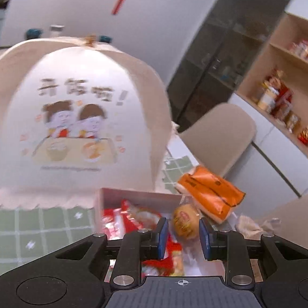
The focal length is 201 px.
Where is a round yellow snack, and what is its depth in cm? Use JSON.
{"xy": [184, 220], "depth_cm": 37.1}
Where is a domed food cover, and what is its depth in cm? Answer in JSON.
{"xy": [67, 122], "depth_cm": 31.6}
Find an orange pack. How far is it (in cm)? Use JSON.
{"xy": [209, 193], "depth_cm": 49.1}
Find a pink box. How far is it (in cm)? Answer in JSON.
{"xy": [139, 196], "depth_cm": 36.9}
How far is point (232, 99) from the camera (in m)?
1.364
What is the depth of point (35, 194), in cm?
30.2
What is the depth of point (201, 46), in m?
1.613
